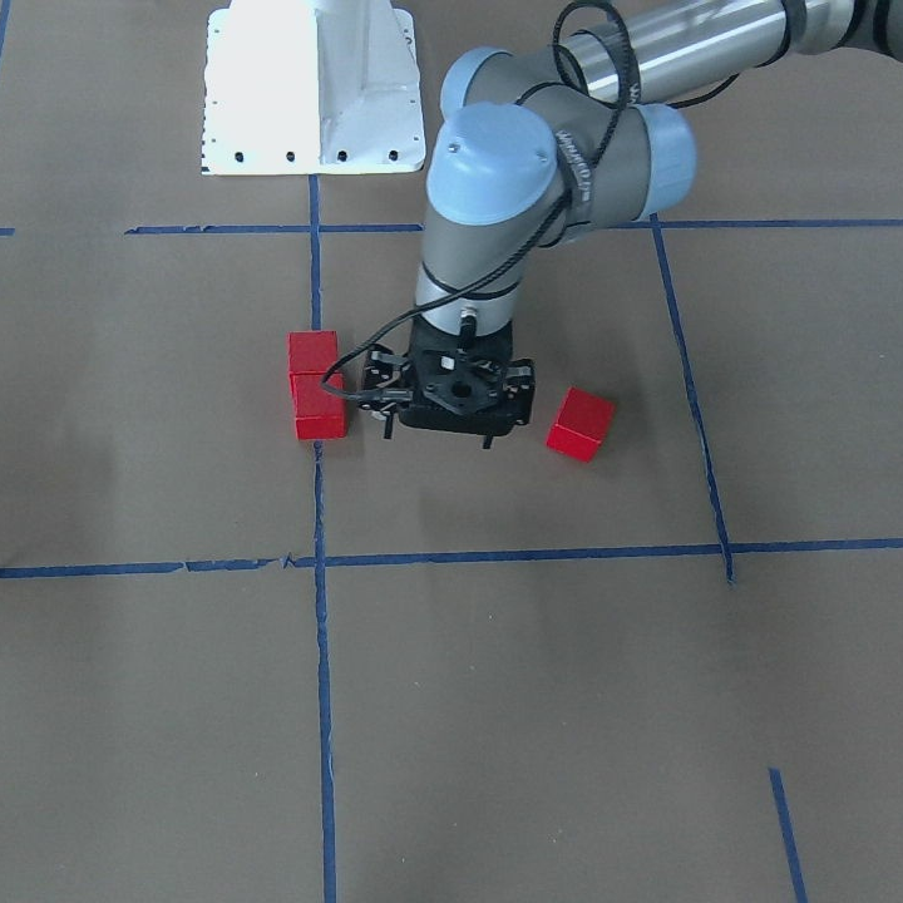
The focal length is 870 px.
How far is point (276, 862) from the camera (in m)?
0.727
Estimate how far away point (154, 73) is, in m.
1.081
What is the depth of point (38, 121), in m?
1.042
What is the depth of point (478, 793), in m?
0.755
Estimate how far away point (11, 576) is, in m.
0.816
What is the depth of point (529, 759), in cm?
76.9
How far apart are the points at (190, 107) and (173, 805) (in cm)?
80.0
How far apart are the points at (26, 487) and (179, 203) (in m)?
0.377
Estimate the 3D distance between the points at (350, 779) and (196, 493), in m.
0.310
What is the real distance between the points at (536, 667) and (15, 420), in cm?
57.1
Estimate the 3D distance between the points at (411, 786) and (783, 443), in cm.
52.4
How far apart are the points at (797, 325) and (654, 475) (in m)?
0.265
